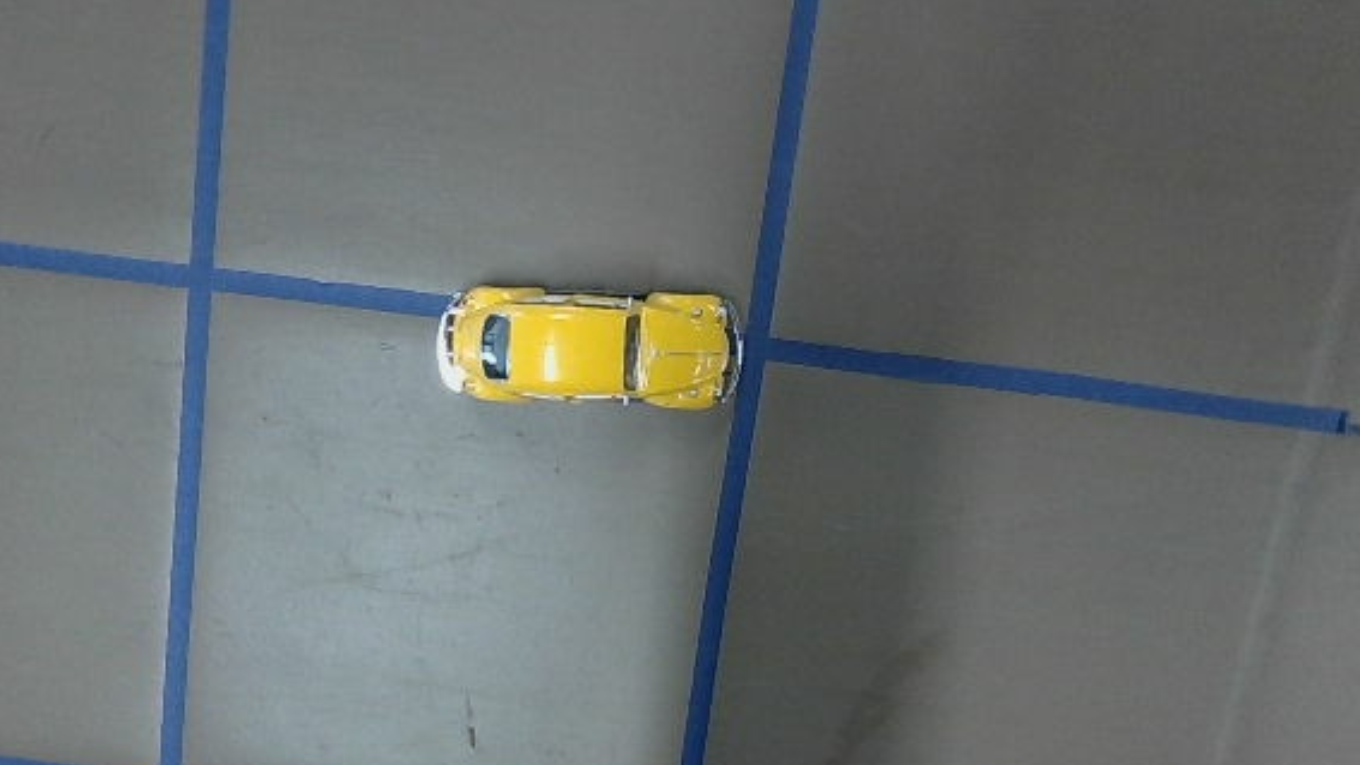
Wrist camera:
### The yellow beetle car less wide than 20 millimeters?
[a] Yes [b] No
[b]

### real length of the yellow beetle car?
[a] 127 millimeters [b] 196 millimeters
[a]

